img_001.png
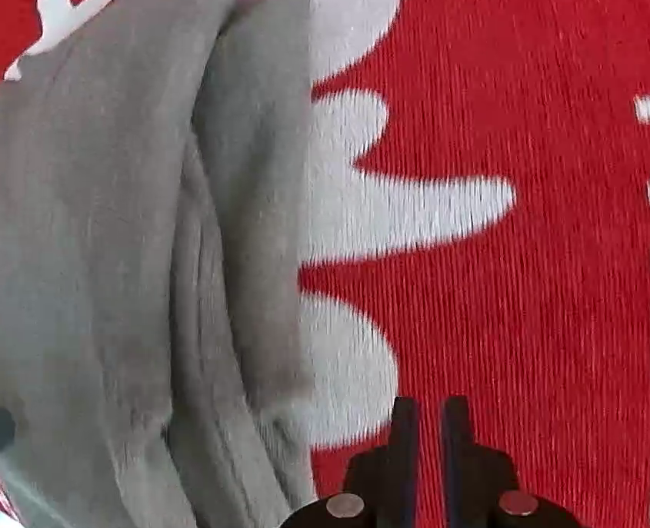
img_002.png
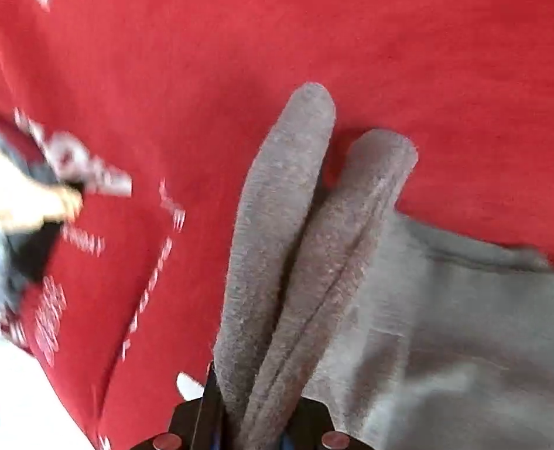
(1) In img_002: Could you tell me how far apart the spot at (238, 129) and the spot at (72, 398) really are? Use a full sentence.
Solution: Measured point to point, the spot at (238, 129) and the spot at (72, 398) are 63.0 centimeters apart.
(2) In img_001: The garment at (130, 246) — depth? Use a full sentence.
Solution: The range from the camera to the garment at (130, 246) is 13.5 centimeters.
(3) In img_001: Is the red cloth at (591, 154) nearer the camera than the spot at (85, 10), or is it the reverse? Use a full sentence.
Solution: Out of the red cloth at (591, 154) and the spot at (85, 10), closest to the camera is the red cloth at (591, 154).
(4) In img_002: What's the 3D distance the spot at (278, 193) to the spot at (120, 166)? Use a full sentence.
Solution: The actual distance between the spot at (278, 193) and the spot at (120, 166) is close to 52.4 centimeters.
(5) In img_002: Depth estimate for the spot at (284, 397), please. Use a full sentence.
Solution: Seen from the camera, the spot at (284, 397) lies at a depth of 8.5 centimeters.
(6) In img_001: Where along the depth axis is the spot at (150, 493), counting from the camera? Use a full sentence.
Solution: The estimated depth of the spot at (150, 493) from the camera is 12.9 centimeters.
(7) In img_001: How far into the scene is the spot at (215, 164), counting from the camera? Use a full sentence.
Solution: The spot at (215, 164) has a depth from the camera of 15.2 centimeters.
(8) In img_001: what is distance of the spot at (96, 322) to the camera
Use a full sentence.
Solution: In camera coordinates, the spot at (96, 322) has a depth of 13.8 centimeters.
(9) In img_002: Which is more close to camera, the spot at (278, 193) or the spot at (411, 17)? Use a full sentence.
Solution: Comparing the spot at (278, 193) and the spot at (411, 17), the smaller distance from the camera belongs to the spot at (278, 193).
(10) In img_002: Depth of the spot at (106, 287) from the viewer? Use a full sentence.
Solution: The spot at (106, 287) has a depth from the camera of 59.6 centimeters.
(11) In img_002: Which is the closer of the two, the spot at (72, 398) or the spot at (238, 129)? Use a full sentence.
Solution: Between the spot at (238, 129) and the spot at (72, 398), the nearer to the camera turns out to be the spot at (238, 129).
